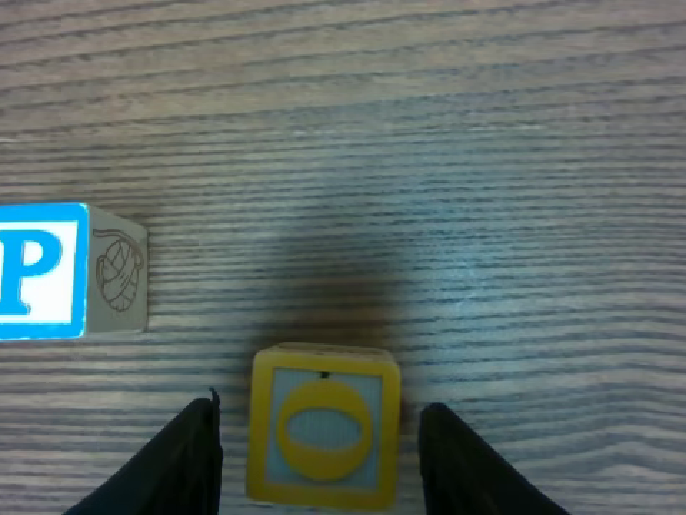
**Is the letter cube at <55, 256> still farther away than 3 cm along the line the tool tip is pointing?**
Nope.

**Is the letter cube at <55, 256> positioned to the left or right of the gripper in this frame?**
Left for the letter cube at <55, 256>.

